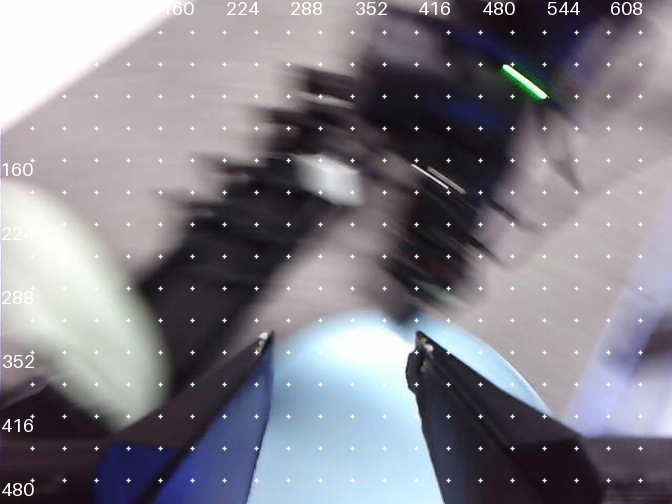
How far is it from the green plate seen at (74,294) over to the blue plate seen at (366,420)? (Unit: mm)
Roughly 224 millimetres

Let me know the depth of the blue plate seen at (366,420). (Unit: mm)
Roughly 346 millimetres

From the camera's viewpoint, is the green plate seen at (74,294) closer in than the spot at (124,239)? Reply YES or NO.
YES

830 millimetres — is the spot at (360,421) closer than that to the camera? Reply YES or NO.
YES

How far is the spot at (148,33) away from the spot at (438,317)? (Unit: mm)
Roughly 643 millimetres

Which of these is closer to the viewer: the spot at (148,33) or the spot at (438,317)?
The spot at (438,317)

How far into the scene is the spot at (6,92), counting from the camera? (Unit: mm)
Roughly 637 millimetres

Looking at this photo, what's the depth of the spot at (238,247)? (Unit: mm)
Roughly 436 millimetres

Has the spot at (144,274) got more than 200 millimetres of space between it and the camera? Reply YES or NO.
YES

